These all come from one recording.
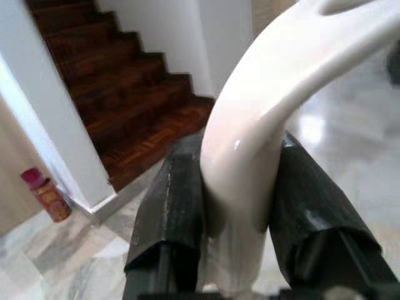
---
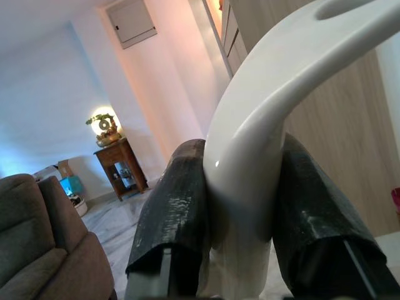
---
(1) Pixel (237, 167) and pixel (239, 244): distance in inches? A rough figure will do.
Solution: About 1 inch.
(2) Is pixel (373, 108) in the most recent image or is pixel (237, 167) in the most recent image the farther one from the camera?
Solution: Pixel (373, 108) in the most recent image is the more distant one.
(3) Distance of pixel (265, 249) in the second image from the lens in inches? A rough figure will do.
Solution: It's about 3 inches away.
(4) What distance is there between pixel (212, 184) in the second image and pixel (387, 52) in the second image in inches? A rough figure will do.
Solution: About 43 inches.
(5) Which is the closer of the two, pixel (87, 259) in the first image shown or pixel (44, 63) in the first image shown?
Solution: Pixel (44, 63) in the first image shown, I think.
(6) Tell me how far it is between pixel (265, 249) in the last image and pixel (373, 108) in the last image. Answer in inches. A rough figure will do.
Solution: I get 45 inches.
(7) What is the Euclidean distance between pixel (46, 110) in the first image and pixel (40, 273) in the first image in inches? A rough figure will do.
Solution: Around 27 inches, point to point.
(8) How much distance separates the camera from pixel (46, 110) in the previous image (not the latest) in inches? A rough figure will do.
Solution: That's 38 inches.
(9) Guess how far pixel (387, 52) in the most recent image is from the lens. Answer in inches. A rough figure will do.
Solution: The camera is 35 inches from pixel (387, 52) in the most recent image.
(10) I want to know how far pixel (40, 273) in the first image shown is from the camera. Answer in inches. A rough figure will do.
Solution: I'd estimate 42 inches.
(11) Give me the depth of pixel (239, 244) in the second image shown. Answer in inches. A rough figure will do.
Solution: Its depth is about 3 inches.
